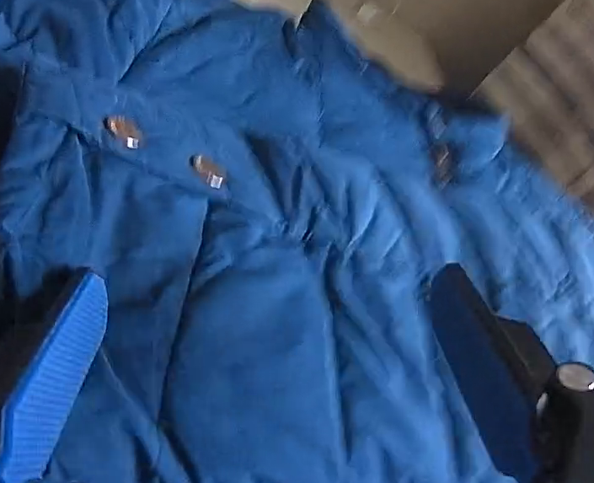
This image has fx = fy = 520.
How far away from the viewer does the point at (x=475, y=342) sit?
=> 3.8 inches
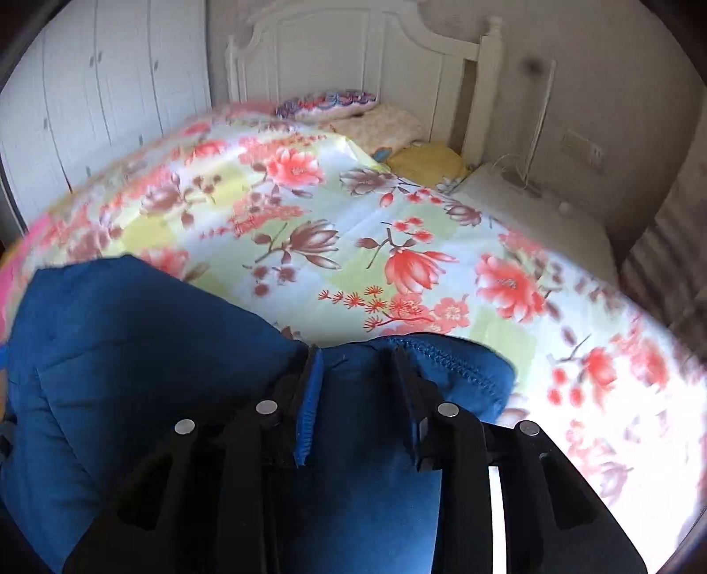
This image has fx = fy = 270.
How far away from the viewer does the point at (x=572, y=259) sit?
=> 19.8 inches
